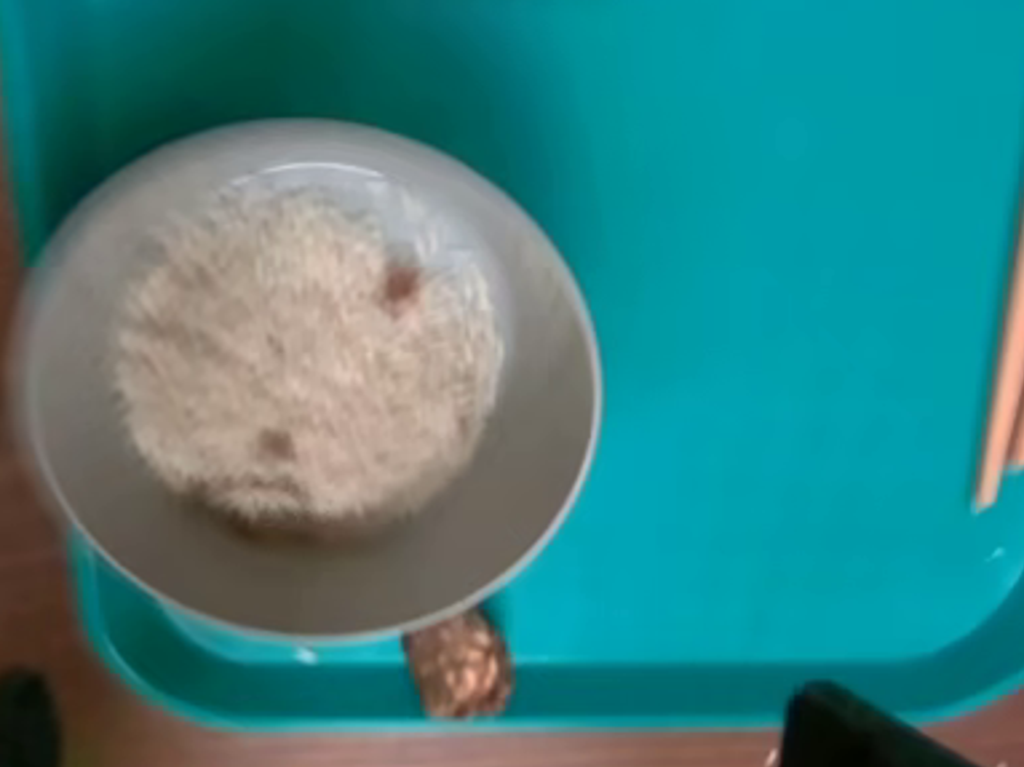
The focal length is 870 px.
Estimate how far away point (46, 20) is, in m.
0.183
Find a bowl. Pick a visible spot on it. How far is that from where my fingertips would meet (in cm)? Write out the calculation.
Where the fingertips would meet: pixel (413, 716), depth ≈ 9.5 cm
Bowl: pixel (370, 589), depth ≈ 21.9 cm
Forward = object depth − fingertip depth = 21.9 − 9.5 = 12.4 cm
Right of the fingertips ≈ -1.2 cm
Down from the fingertips ≈ 1.2 cm
Total distance = √(forward² + right² + down²) = √(12.4² + (-1.2)² + 1.2²) = 12.5 cm
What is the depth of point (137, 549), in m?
0.202
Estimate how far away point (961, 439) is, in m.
0.250
